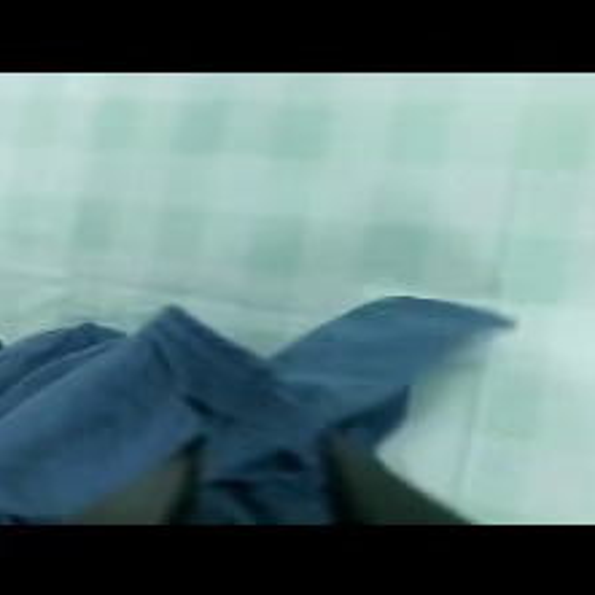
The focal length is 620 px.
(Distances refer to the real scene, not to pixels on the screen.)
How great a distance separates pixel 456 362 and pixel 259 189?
0.176 meters

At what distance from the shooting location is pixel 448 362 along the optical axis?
367 millimetres

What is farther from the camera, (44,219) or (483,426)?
(44,219)

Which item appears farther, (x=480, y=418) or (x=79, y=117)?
(x=79, y=117)

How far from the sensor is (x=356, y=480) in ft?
0.516

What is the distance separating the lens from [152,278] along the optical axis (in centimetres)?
45.4

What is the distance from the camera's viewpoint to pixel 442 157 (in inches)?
15.40

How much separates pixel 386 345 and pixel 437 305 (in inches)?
1.85

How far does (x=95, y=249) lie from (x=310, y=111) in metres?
0.195

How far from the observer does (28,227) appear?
499 mm

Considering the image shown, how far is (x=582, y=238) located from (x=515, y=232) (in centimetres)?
3.4

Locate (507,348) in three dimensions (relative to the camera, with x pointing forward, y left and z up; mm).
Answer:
(358, -119, -29)

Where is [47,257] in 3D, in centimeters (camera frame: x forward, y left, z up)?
(48.9, 20.2, 3.3)

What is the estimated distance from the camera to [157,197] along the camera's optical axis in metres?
0.463

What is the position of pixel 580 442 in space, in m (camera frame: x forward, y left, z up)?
(0.339, -0.152, -0.079)

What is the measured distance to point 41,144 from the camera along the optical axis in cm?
51.4

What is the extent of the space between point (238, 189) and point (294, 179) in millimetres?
42

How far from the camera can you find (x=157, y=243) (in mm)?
457

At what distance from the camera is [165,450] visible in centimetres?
33.6

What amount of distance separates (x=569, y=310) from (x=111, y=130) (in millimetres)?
356
